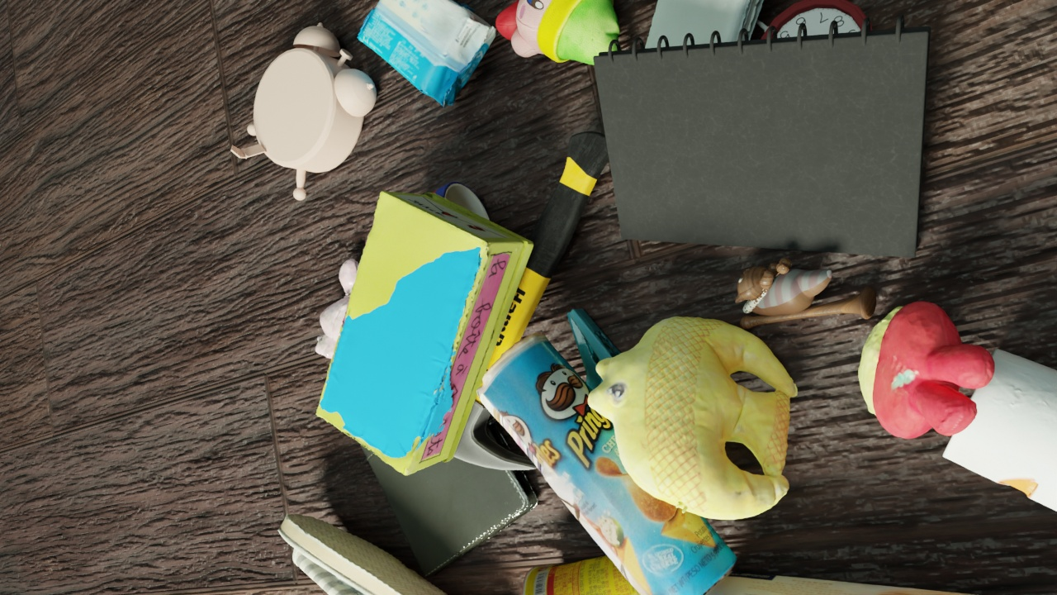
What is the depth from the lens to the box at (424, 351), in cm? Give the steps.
Opposite edges: (460, 206), (368, 449)
Actual size parallel to the image plane ≈ 22.7 cm
Size in the image = √((460 − 368)² + (449 − 206)²) = 260 px
Focal length ≈ 760 px
Depth = focal length × actual size ÷ size in the image = 760 × 22.7 ÷ 260 = 66.4 cm
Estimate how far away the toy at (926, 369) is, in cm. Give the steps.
Opposite edges: (918, 301), (918, 437)
Actual size parallel to the image plane ≈ 9.0 cm
Size in the image = 437 − 301 = 136 px
Depth = focal length × actual size ÷ size in the image = 760 × 9.0 ÷ 136 = 50.3 cm
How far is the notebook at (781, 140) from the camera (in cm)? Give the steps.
Opposite edges: (605, 136), (923, 136)
Actual size parallel to the image plane ≈ 23.9 cm
Size in the image = 923 − 605 = 318 px
Depth = focal length × actual size ÷ size in the image = 760 × 23.9 ÷ 318 = 57.1 cm
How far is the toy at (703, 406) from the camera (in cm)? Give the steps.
Opposite edges: (588, 396), (796, 396)
Actual size parallel to the image plane ≈ 15.5 cm
Size in the image = 796 − 588 = 208 px
Depth = focal length × actual size ÷ size in the image = 760 × 15.5 ÷ 208 = 56.6 cm
